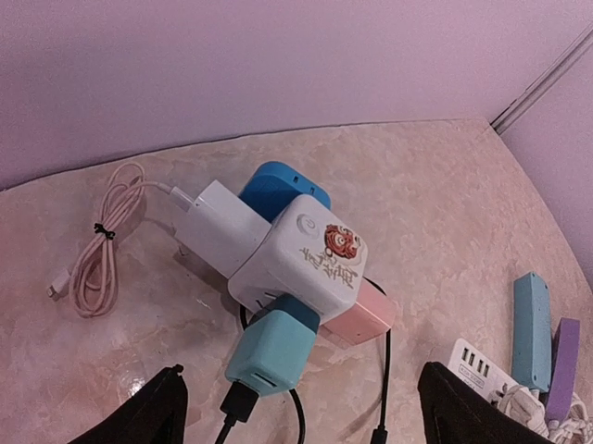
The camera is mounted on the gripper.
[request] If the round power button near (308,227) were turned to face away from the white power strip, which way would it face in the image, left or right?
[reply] left
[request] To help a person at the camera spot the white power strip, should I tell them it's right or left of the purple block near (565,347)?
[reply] left
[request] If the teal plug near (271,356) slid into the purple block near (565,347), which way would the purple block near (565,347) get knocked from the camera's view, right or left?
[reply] right
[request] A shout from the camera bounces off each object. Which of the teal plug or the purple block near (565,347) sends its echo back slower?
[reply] the purple block
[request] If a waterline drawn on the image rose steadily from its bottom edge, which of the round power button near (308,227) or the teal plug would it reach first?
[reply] the teal plug
